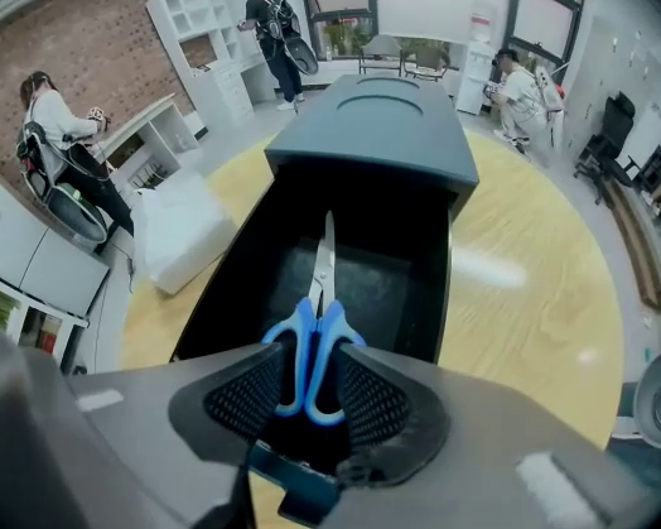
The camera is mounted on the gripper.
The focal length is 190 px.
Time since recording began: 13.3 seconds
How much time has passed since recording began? 13.3 seconds have passed since recording began.
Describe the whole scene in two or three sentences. A gripper holds a pair of scissors with blue handles over the open black drawer of a dark grey box on a round, light wooden table. A white, soft-looking item sits near the left edge of the table. Around the room are three people, white shelving, a brick-patterned wall, chairs and windows.
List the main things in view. Scissors, gripper, grey box with open drawer, round table, white item, people, shelves, chairs, windows
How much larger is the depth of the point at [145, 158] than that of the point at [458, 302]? 1.09 metres
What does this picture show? It shows a gripper holding blue-handled scissors at an open drawer on a round wooden table, with people in the room behind.
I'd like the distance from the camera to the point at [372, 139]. 0.12 metres
